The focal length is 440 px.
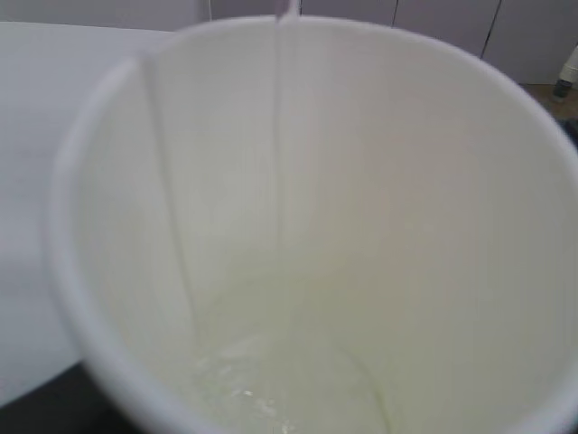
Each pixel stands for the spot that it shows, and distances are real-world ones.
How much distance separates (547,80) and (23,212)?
2.010m

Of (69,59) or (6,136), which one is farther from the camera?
(69,59)

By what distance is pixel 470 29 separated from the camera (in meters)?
1.616

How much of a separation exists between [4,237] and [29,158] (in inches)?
3.04

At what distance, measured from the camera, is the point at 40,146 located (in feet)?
1.057

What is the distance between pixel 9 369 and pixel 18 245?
79mm

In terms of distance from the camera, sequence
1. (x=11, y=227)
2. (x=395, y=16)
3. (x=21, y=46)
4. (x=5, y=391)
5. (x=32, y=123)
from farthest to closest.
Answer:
(x=395, y=16) → (x=21, y=46) → (x=32, y=123) → (x=11, y=227) → (x=5, y=391)

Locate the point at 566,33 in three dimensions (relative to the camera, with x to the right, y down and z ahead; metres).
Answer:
(1.029, -0.624, 1.659)

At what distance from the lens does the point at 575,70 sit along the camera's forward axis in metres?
1.722

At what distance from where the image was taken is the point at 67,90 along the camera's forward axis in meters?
0.385

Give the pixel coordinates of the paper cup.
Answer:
[298,227]

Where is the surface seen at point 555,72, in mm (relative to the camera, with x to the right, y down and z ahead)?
(1060, -515, 1782)

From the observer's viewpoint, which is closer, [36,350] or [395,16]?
[36,350]

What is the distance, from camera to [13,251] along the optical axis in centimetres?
24.8

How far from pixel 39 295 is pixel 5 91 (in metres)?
0.233

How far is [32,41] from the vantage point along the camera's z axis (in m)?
0.454

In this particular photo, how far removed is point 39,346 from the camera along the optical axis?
0.207 metres

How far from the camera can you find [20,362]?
0.658ft
